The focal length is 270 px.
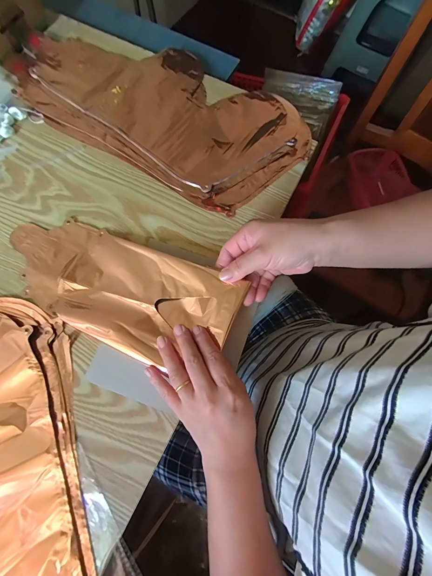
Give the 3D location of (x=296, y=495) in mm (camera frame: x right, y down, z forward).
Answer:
(70, 181, 238)

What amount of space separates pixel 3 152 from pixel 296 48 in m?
1.979

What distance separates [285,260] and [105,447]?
0.919 ft

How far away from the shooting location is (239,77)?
32.99 inches

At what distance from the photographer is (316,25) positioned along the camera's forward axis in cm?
156.9

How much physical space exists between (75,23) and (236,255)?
549mm

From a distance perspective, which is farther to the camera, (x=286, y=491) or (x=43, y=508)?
(x=43, y=508)

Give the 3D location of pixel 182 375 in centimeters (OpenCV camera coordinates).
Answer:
(-3.5, 9.0, 28.1)

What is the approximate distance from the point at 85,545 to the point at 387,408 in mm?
316

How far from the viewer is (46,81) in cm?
43.7

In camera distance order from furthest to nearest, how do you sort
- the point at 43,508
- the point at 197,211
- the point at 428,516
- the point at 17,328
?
the point at 197,211 > the point at 17,328 > the point at 43,508 > the point at 428,516

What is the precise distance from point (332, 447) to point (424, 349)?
0.110 m

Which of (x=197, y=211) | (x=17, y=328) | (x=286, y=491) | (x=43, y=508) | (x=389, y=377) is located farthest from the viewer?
(x=197, y=211)

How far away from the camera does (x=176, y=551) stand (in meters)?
0.694

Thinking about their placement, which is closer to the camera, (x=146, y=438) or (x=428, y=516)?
(x=428, y=516)

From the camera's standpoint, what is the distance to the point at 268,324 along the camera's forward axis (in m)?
0.547

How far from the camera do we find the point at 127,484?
289mm

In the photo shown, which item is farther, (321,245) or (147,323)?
(147,323)

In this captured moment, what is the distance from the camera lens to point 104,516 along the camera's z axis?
280 mm

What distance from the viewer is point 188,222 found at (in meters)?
0.380

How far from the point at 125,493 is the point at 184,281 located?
0.771 feet

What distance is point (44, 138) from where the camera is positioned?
16.36 inches

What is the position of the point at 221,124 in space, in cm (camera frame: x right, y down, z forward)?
(0.9, -25.8, 43.0)
